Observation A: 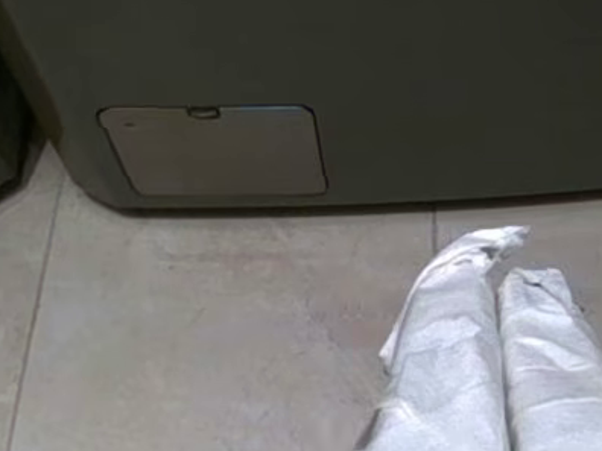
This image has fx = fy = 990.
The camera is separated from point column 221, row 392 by 78.7 cm.
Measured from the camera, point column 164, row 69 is 71.7 cm away.
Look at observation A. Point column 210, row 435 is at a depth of 76.7 cm.
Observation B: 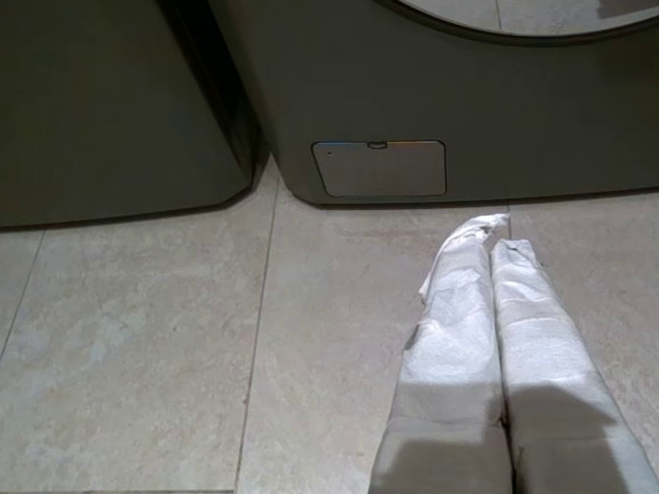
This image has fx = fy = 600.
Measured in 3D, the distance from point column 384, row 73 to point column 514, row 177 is 24.2 cm.
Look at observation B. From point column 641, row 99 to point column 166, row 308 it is 64.8 cm.
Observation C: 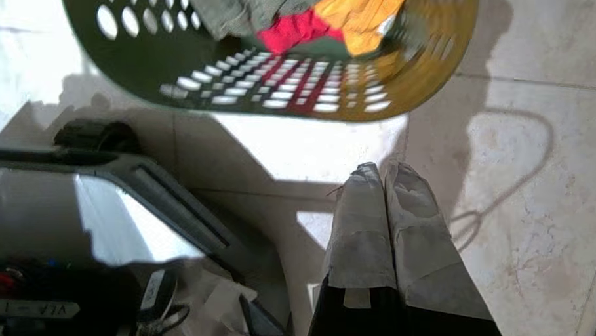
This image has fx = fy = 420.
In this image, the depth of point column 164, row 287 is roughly 38.1 cm.
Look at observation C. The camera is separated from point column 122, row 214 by 41.1 cm.
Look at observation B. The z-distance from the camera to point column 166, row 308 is 83.9 cm.
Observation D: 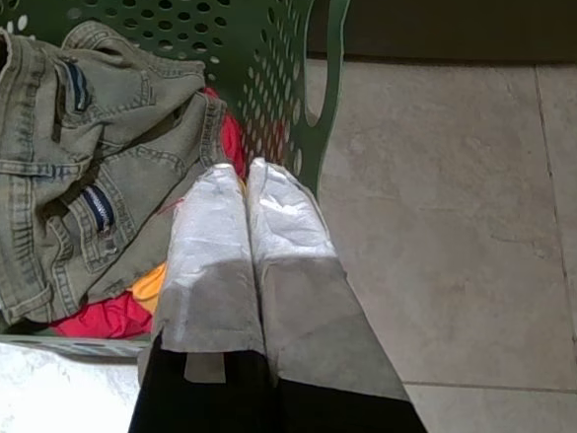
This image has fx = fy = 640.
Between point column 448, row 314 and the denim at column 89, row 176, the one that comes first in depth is the denim at column 89, row 176.
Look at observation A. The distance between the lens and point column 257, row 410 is 77.4 cm.
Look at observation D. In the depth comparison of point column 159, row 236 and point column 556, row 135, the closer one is point column 159, row 236.
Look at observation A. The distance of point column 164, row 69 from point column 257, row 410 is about 26.5 cm.
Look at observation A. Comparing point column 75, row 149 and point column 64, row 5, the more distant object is point column 75, row 149.
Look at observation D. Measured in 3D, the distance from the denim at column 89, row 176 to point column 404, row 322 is 36.7 cm.
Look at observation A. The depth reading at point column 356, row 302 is 81.9 cm.
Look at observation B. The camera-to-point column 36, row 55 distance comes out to 67.0 cm.
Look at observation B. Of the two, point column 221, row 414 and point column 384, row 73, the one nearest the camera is point column 384, row 73.
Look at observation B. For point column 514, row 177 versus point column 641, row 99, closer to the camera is point column 641, row 99.
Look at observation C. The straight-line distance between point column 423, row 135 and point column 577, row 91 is 21.9 cm.
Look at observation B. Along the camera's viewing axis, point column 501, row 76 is 61.9 cm out.
